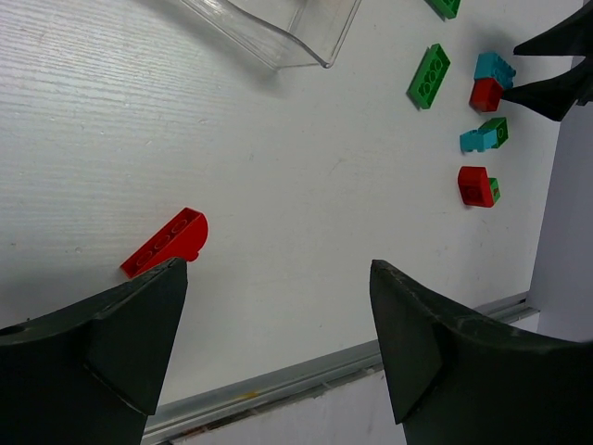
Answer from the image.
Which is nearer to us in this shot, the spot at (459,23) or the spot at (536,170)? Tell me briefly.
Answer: Should be the spot at (459,23).
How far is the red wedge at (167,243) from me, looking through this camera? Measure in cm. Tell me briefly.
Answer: 24.4 cm or so.
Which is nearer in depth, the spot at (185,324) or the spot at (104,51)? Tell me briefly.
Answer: The spot at (104,51), it seems.
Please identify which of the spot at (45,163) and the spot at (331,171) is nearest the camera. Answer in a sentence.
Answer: The spot at (45,163) is closer.
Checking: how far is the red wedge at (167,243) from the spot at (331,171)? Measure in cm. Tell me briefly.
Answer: Approximately 17.6 cm.
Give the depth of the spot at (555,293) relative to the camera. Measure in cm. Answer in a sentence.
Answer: It's 73.0 cm away.
